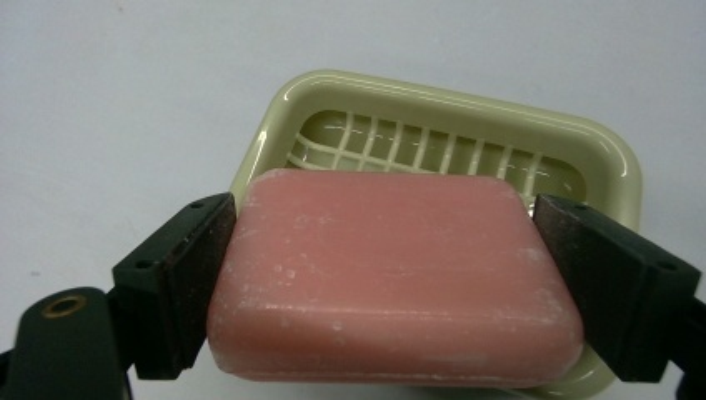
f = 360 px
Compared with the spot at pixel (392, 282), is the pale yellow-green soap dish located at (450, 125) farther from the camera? yes
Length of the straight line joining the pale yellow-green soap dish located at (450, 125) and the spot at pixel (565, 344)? They're about 8 cm apart.
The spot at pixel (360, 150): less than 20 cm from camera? yes
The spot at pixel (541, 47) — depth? Maybe 16 cm.
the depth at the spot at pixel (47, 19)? Close to 22 cm.
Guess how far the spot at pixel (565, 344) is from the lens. The spot at pixel (565, 344) sits about 7 cm away.
